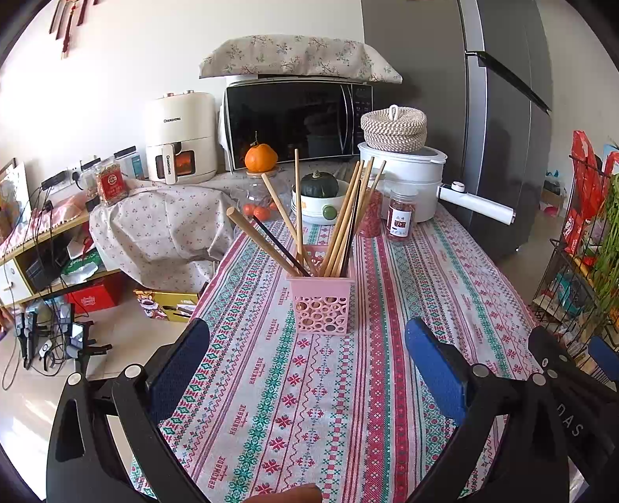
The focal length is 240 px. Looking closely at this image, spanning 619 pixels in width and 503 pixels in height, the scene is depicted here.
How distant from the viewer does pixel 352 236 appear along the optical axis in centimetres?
29.3

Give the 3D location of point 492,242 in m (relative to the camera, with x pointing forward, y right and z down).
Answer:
(0.757, 0.720, -0.039)

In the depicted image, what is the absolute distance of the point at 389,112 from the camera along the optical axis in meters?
0.509

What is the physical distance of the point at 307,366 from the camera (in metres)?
0.278

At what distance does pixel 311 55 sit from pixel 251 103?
0.227m

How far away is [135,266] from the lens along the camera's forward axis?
0.624 metres

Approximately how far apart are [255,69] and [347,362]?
66.1 cm

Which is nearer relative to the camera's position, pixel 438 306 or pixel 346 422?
pixel 346 422

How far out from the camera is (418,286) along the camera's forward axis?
0.393m

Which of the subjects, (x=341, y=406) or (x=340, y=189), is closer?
(x=341, y=406)

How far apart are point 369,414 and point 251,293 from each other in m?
0.268

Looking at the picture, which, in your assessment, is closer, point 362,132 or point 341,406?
point 341,406

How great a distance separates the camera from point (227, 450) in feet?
0.579

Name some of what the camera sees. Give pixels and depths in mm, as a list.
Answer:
- patterned tablecloth [269, 390]: 248 mm
- microwave [296, 119]: 625 mm
- pink perforated utensil holder [322, 305]: 291 mm
- green squash [319, 185]: 564 mm

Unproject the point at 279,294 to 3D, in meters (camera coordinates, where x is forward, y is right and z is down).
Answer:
(0.395, -0.050, 0.071)

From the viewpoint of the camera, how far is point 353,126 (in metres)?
0.679

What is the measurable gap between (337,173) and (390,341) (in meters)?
0.612

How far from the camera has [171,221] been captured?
62.1 cm
